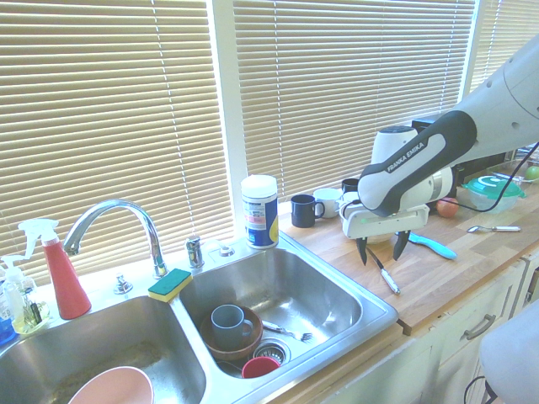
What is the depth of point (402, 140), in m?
0.642
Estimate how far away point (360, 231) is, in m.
0.769
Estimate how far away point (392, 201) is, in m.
0.567
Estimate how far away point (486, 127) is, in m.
0.425
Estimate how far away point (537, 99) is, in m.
0.382
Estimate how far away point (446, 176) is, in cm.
60.2
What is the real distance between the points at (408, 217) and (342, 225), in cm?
15.3
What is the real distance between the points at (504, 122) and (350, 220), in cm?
38.1
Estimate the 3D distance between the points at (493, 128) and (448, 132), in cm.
5.1
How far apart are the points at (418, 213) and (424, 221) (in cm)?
2.9
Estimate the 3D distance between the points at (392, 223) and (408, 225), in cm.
4.2
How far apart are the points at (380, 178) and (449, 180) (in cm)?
14.2
